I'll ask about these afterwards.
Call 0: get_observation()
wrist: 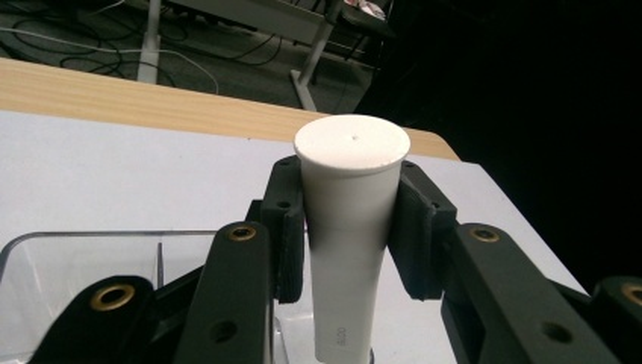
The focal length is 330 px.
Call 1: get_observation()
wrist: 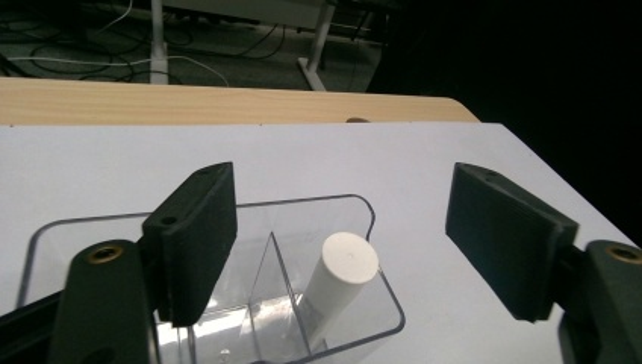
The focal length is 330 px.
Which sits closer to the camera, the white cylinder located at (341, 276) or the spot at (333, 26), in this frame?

The white cylinder located at (341, 276)

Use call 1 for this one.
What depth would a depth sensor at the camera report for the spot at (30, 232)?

8 inches

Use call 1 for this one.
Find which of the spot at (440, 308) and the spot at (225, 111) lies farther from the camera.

The spot at (225, 111)

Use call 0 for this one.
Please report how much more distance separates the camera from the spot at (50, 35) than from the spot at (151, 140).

39 inches

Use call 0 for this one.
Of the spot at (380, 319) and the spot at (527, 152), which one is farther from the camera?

The spot at (527, 152)

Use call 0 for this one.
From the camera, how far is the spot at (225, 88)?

59 inches

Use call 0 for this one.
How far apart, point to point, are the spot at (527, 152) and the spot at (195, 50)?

58 inches

